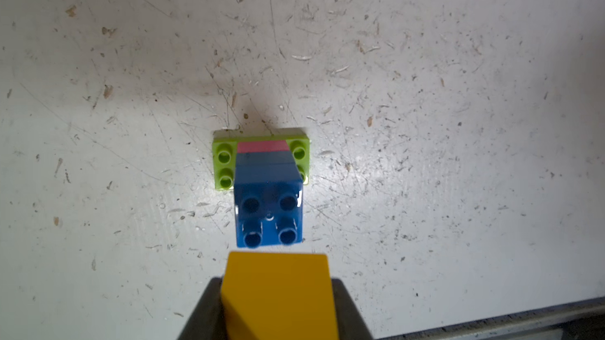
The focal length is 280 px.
**Question:** Along the gripper's pointing direction, would the lime green brick seen at column 224, row 145 lie beyond a 5.5cm advance?
[A] Yes
[B] No
**Answer:** A

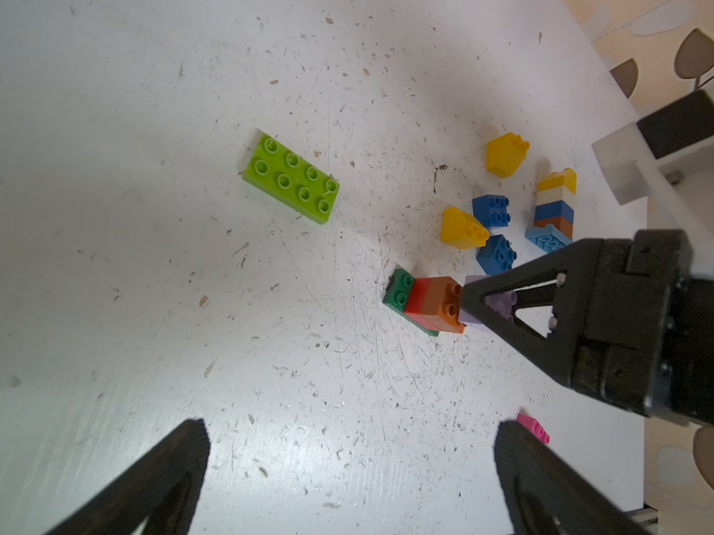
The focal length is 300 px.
**Question:** Along the gripper's pointing direction, would the yellow brick seen at column 464, row 232 lie beyond a 8.8cm advance?
[A] Yes
[B] No
**Answer:** A

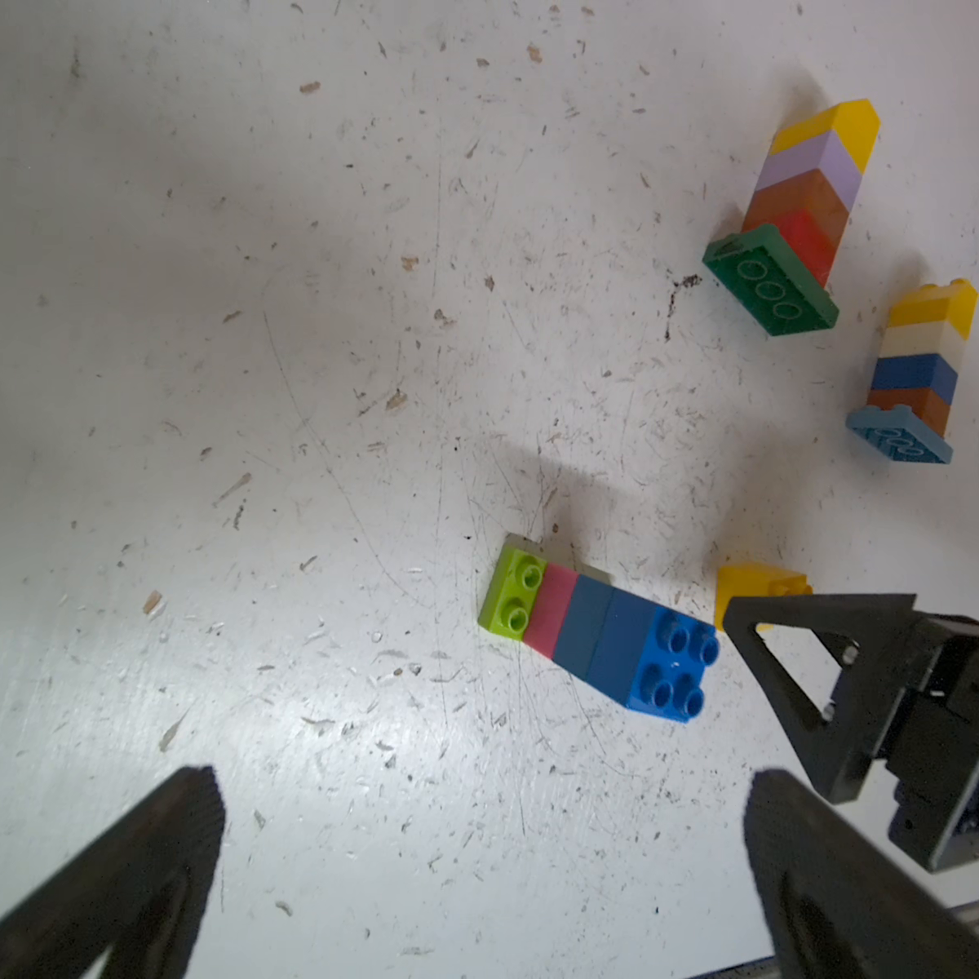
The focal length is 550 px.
**Question:** Along the gripper's pointing direction, would the lime green brick seen at column 521, row 569 lie beyond a 6.4cm advance?
[A] No
[B] Yes
**Answer:** B

